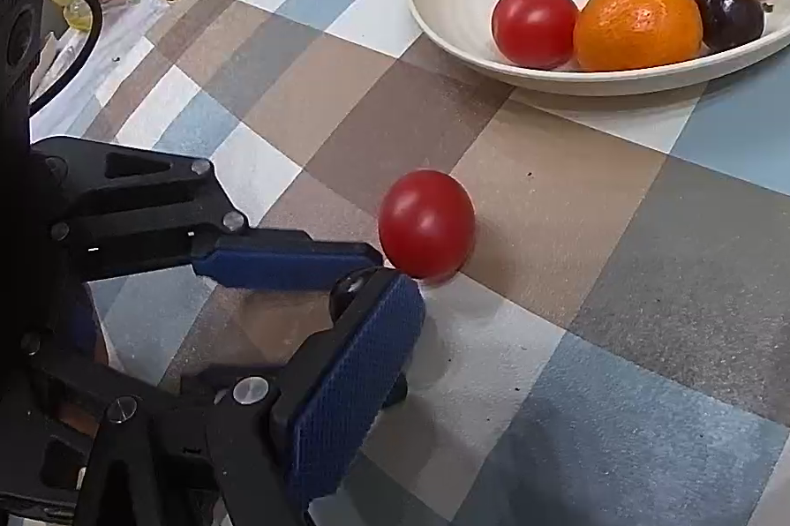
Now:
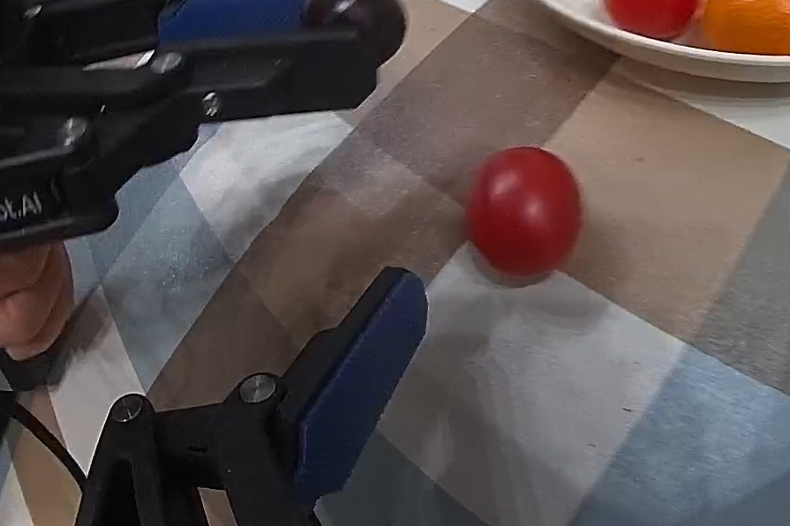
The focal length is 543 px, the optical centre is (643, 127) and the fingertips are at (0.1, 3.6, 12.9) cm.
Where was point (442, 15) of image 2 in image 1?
[373, 62]
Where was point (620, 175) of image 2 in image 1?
[513, 189]
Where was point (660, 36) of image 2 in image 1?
[542, 65]
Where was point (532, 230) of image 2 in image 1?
[428, 240]
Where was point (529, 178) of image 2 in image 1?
[425, 196]
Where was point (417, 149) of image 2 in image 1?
[350, 181]
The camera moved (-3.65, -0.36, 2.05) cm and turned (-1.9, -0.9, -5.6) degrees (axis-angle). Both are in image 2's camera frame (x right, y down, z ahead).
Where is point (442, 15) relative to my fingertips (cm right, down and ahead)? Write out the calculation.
Same point in image 1: (373, 62)
Lens distortion: too large to triangulate
Depth by eye ≈ 21.5 cm
Right of the camera ≈ -8.5 cm
Down from the camera ≈ -4.7 cm
From the fingertips = (right, down, depth) - fingertips = (-8.5, -4.7, 21.5) - (0.1, 3.6, 12.9) = (-8.6, -8.3, 8.6) cm
Is that point where the fingertips would close? no
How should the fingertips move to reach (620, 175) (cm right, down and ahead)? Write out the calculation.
Same point in image 1: (513, 189)
Lens distortion: small
Without the rotation = (513, 189) rotated by (1.9, 0.9, 5.6) degrees = (518, 158)
Disparity in x = 518 - 620 = -102 px
Pixels from centre = 518 - 643 = -125 px
Depth = (focal length · move right - pixels from centre · move ahead) / disparity = (543 · (-3.65) - (-125) · 2.05) / (-102) = (-1981.95 - (-256.25)) / (-102) = -1725.7 / (-102) = 16.9 cm
Right of the camera = (x - centre x) · depth / focal length = (620 - 643) · 16.9 / 543 = -0.7 cm
Down from the camera = (y - centre y) · depth / focal length = (175 - 127) · 16.9 / 543 = 1.5 cm
From the fingertips = (right, down, depth) - fingertips = (-0.7, 1.5, 16.9) - (0.1, 3.6, 12.9) = (-0.8, -2.1, 4.0) cm
Is that point where the fingertips would close? no
